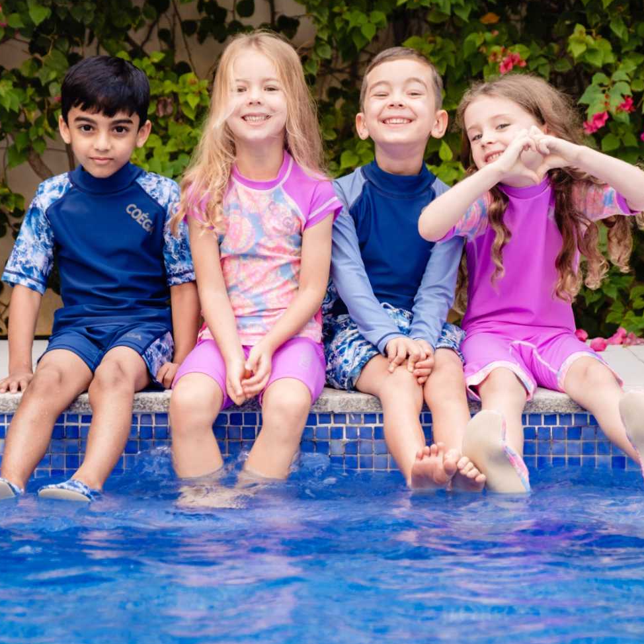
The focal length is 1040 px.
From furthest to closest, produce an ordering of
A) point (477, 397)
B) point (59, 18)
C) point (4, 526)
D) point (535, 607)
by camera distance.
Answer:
point (59, 18), point (477, 397), point (4, 526), point (535, 607)

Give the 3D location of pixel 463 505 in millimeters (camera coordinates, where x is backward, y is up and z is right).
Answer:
(-2680, -474, 365)

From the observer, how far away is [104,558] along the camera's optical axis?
7.68 ft

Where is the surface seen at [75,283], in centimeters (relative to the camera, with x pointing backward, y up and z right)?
(-336, 12, -80)

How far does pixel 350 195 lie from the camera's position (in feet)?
11.3

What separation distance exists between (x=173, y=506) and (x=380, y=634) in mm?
919

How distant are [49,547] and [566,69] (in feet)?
11.3

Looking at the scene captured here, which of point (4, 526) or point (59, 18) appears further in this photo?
point (59, 18)

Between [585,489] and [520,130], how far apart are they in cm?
111

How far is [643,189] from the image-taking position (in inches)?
118

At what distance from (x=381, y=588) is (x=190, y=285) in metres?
1.53

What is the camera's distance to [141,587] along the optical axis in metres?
2.17

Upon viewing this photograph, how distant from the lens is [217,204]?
3211 mm

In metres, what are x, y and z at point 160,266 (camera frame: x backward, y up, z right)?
(-3.43, 0.18, -0.54)

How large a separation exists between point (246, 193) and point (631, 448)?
4.58 ft

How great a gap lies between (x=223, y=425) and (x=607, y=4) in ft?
8.70

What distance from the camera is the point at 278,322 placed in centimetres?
312

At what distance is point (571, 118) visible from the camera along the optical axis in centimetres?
344

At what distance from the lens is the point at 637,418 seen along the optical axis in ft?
9.04

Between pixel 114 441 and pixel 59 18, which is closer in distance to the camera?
pixel 114 441

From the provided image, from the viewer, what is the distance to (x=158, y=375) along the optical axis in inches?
129

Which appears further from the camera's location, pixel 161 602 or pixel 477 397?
pixel 477 397

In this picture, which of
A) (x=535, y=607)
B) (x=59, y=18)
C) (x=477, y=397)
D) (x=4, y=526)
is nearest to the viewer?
(x=535, y=607)
